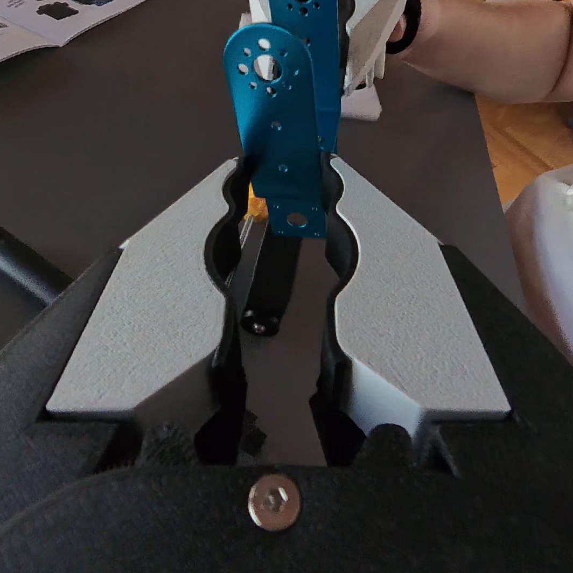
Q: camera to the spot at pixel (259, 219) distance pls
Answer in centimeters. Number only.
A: 25.4
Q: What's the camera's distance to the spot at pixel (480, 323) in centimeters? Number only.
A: 7.9
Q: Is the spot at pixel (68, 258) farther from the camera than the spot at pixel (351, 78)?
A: yep
